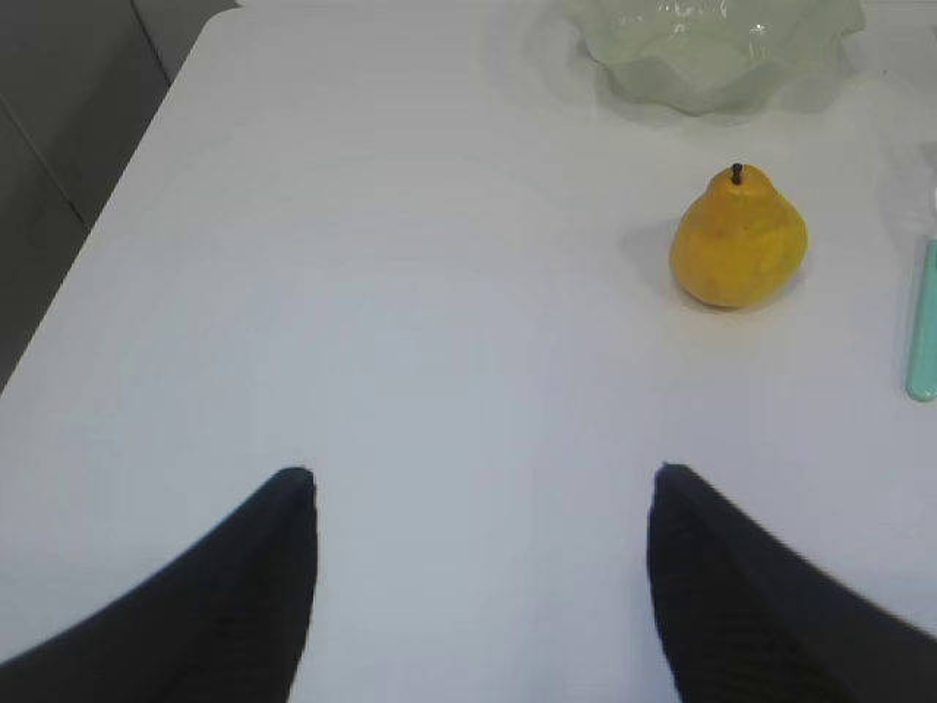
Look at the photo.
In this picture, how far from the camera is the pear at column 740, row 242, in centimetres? 38.3
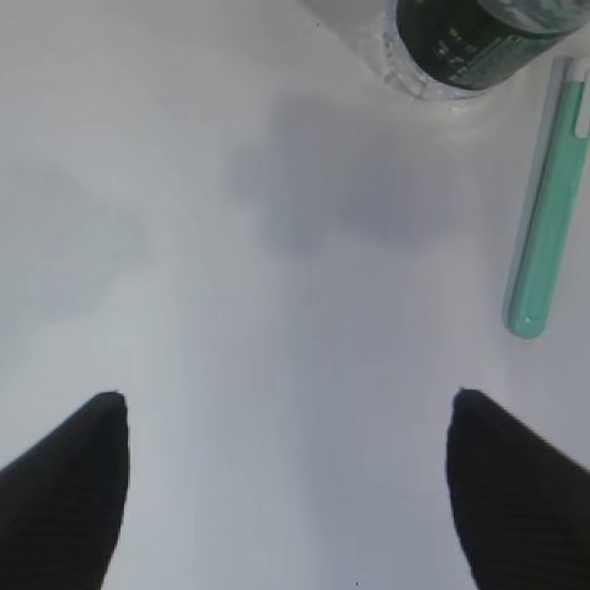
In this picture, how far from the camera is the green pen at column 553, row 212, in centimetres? 27.0
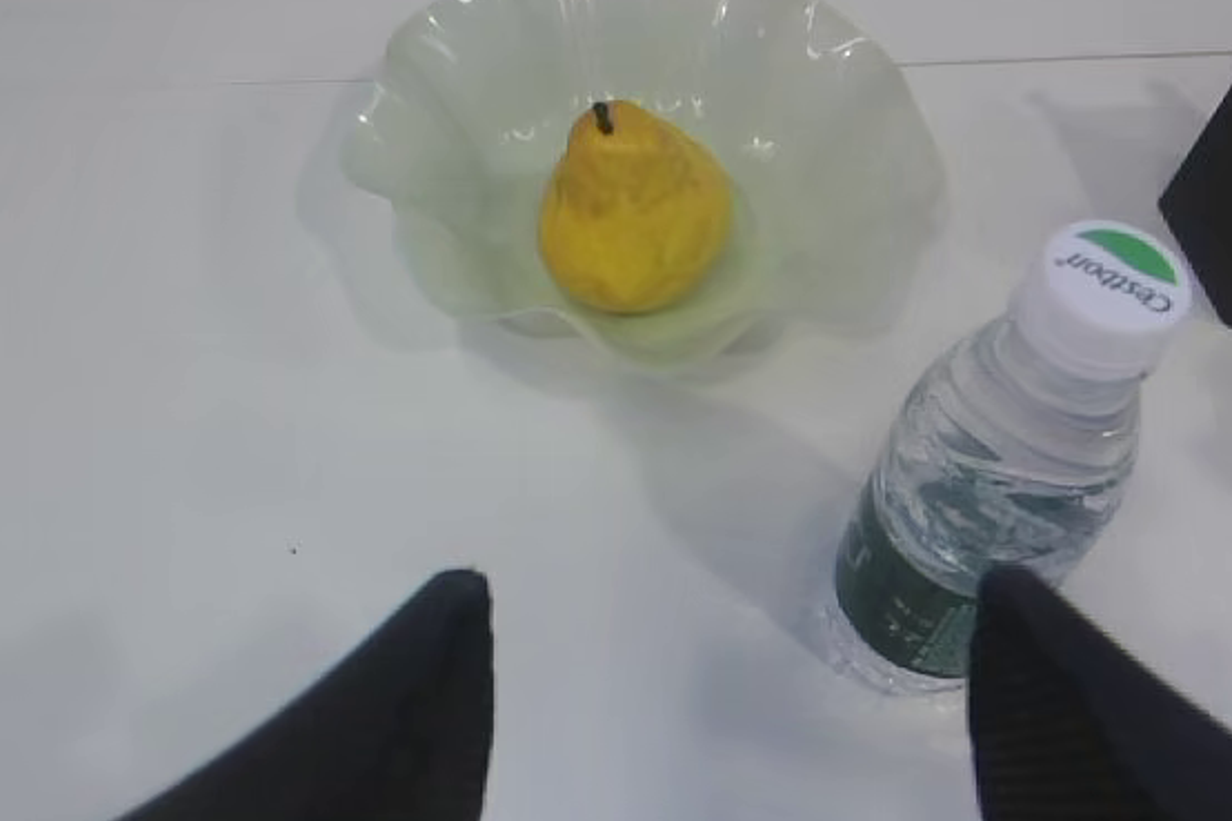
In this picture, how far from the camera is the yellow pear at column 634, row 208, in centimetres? 37.5
